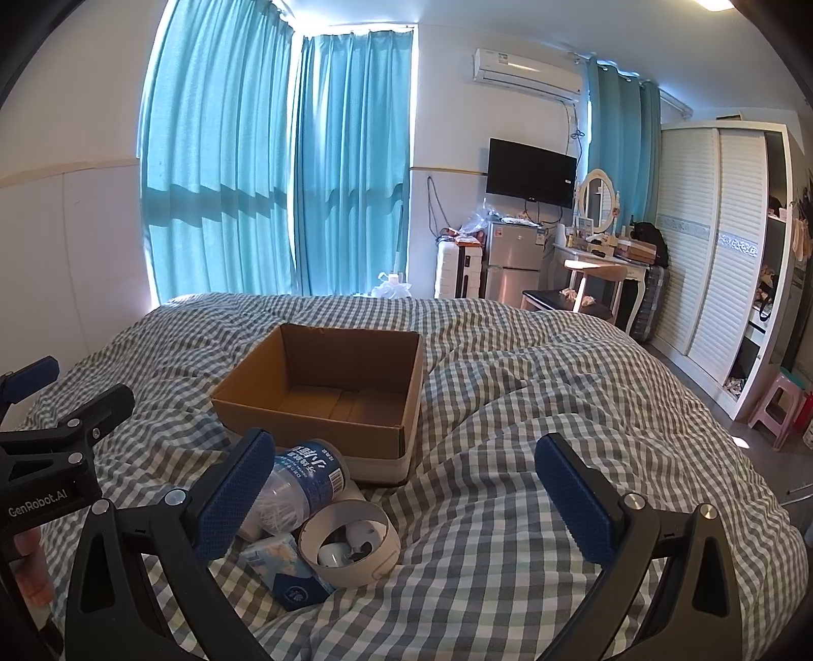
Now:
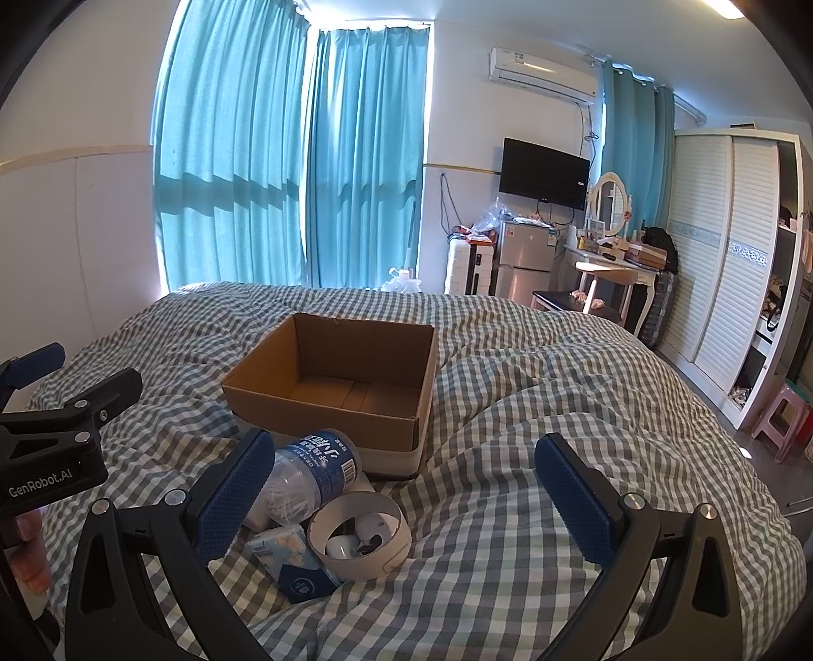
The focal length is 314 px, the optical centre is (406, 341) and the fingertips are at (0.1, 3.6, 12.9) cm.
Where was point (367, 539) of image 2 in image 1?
[357, 546]
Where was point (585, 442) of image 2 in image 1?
[573, 444]
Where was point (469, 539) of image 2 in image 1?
[456, 545]
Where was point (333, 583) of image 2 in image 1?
[326, 591]
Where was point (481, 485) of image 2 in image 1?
[470, 490]
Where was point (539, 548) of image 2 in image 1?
[526, 553]
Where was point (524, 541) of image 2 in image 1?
[511, 545]
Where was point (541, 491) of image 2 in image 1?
[530, 495]
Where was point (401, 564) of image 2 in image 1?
[390, 571]
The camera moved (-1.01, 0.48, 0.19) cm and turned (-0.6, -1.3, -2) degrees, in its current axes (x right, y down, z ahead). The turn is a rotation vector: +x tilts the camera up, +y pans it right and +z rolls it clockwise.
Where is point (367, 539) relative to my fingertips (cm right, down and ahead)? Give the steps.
Match in image 1: (357, 546)
Lens distortion: too large to triangulate
Depth by eye ≈ 24.0 cm
Right of the camera ≈ -3.6 cm
Down from the camera ≈ 17.7 cm
Offset = (right, down, depth) − fingertips = (-3.6, 17.7, 24.0) − (0.1, 3.6, 12.9) = (-3.7, 14.1, 11.1) cm
Is that point where the fingertips would close? no
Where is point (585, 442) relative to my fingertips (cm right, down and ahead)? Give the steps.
Match in image 1: (573, 444)
Lens distortion: too large to triangulate
Depth by eye ≈ 28.2 cm
Right of the camera ≈ 19.0 cm
Down from the camera ≈ 10.7 cm
Offset = (right, down, depth) − fingertips = (19.0, 10.7, 28.2) − (0.1, 3.6, 12.9) = (18.9, 7.1, 15.3) cm
Is that point where the fingertips would close? no
